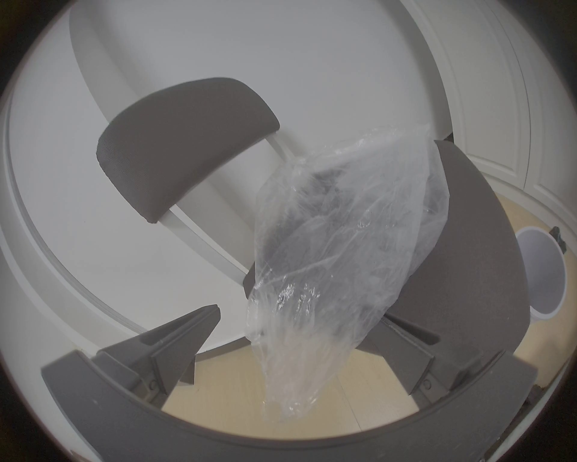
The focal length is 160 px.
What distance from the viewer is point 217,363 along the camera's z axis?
618 millimetres

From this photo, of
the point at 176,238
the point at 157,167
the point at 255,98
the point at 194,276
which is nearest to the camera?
the point at 157,167

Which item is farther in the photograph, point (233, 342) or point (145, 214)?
point (233, 342)

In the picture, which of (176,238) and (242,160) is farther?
(242,160)

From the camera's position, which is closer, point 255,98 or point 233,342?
point 255,98

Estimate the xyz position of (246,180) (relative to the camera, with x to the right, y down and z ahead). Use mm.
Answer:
(-156, -192, 549)

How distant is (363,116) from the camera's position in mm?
520

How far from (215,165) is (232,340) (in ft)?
2.299

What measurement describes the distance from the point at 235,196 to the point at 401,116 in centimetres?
87.9

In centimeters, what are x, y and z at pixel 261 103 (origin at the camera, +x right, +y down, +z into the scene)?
(-7.0, -33.0, 32.3)

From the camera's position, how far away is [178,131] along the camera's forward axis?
0.617ft

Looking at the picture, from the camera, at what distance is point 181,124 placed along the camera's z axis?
0.626ft

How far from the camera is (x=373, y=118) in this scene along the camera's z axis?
1.744 ft

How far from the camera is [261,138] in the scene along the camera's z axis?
331 millimetres

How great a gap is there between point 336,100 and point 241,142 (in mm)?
475

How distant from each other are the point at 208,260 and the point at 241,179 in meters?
0.392

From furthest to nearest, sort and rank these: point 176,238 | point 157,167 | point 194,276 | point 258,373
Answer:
point 258,373
point 194,276
point 176,238
point 157,167

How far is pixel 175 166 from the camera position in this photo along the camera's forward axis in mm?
186

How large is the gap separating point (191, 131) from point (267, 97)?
0.378 m

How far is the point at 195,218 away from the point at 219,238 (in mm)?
76

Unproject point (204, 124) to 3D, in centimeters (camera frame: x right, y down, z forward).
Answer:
(-14.9, -18.9, 21.9)

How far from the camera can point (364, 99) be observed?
1.585 feet

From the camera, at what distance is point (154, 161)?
16.5 cm
